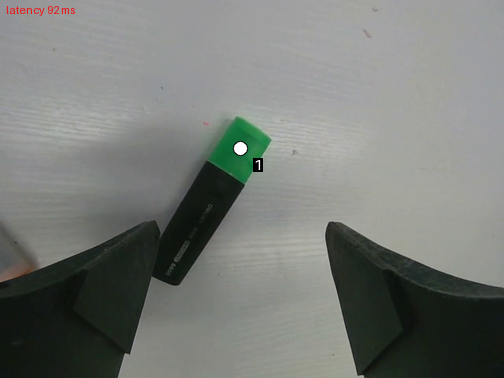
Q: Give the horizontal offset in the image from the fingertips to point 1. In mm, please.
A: left 2 millimetres
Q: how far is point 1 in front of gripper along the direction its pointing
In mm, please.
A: about 51 millimetres
